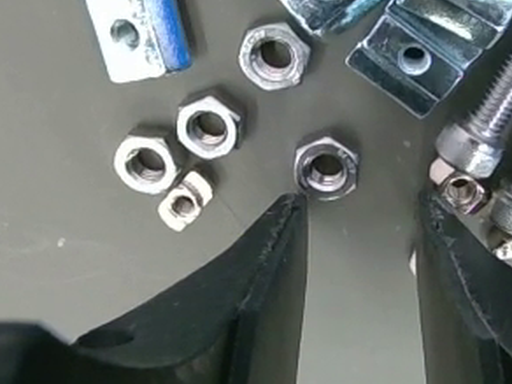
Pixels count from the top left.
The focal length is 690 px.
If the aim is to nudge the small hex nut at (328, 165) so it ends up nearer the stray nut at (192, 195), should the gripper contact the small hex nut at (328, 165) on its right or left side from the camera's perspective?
right
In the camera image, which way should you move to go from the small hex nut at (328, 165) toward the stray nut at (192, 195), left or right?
left
